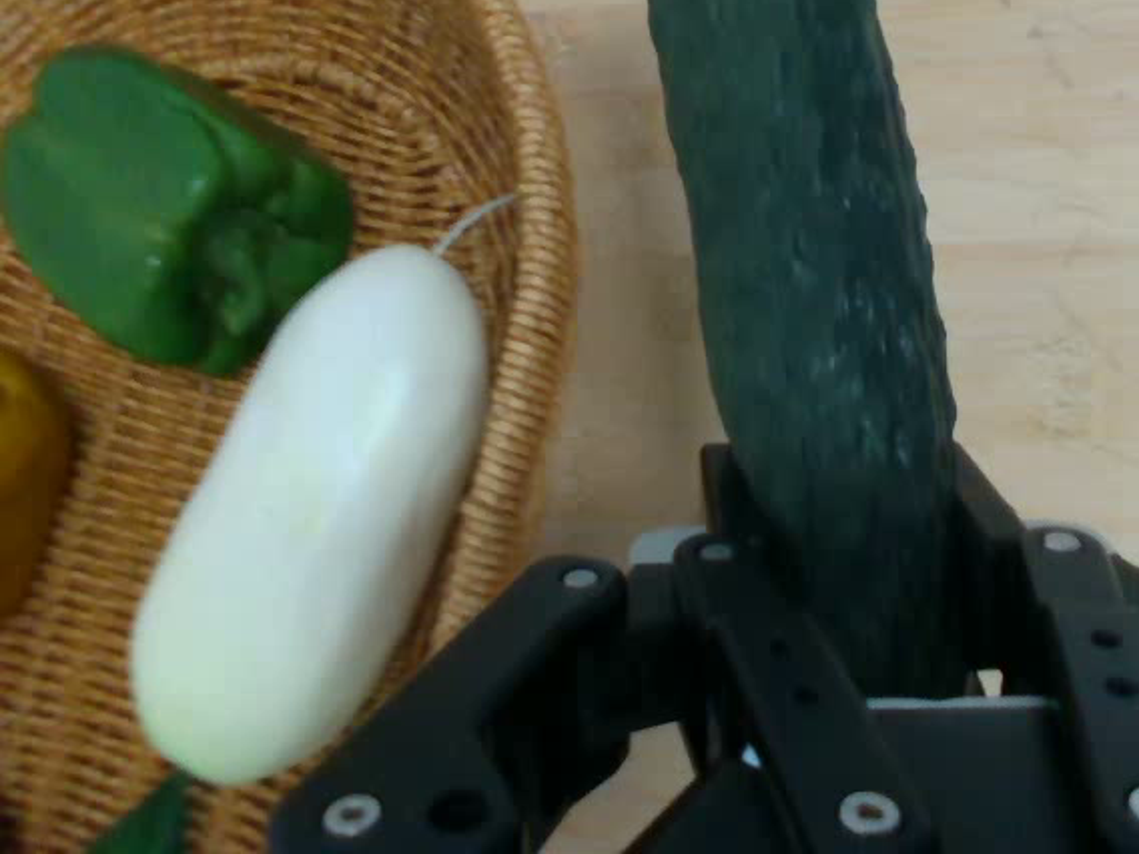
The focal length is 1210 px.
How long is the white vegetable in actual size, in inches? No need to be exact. 6 inches
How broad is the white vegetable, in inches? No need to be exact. 2 inches
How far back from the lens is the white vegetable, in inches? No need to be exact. 11 inches
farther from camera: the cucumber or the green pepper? The green pepper
